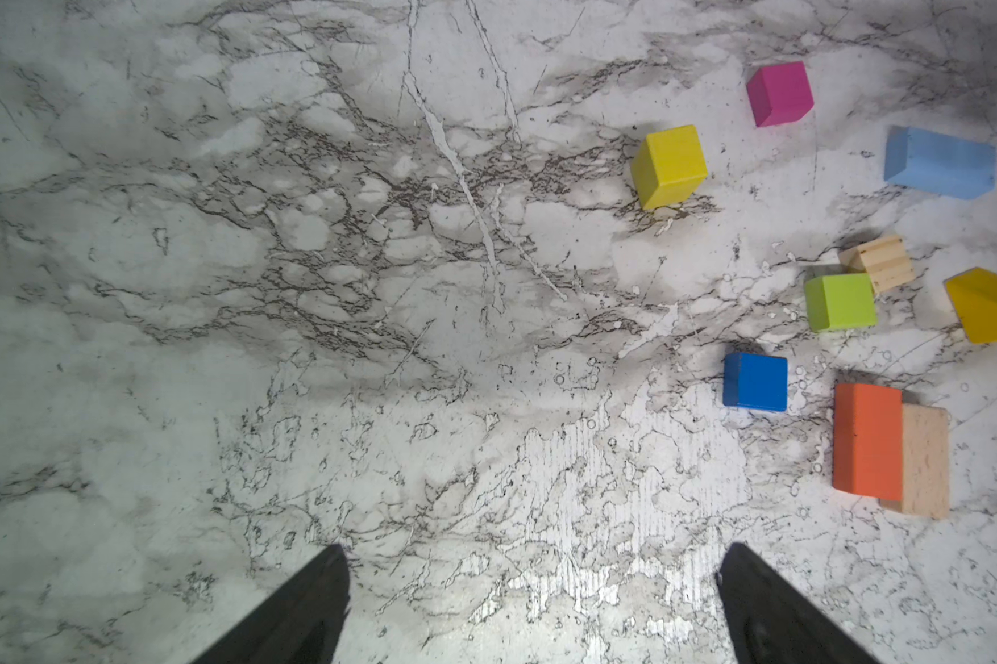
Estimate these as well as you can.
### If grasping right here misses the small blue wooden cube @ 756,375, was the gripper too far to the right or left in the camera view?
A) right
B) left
B

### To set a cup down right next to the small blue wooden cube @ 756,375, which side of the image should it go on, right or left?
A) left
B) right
B

